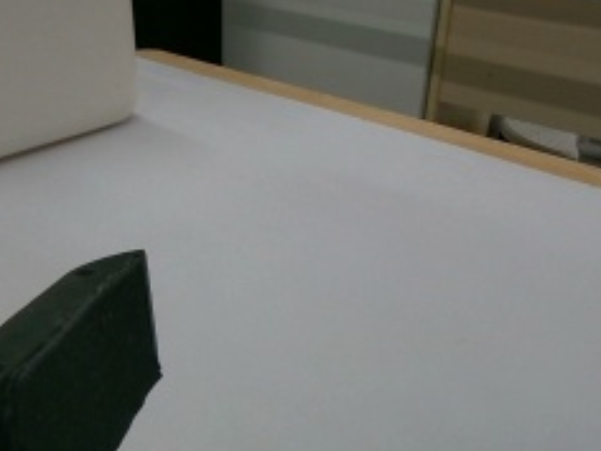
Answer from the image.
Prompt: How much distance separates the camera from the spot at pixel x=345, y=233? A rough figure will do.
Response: Depth: 323 mm.

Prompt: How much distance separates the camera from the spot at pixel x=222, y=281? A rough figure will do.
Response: Depth: 280 mm.

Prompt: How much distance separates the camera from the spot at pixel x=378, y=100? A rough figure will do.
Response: Depth: 1630 mm.

